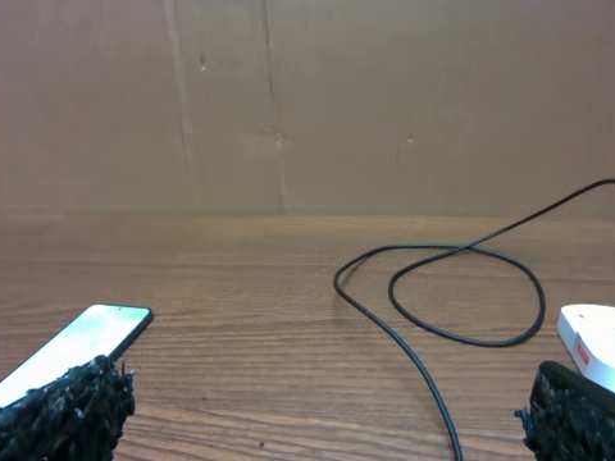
Measured left/right from the fingertips, the phone sits 8.8 inches to the left.
The phone is at a depth of 15.5 inches.
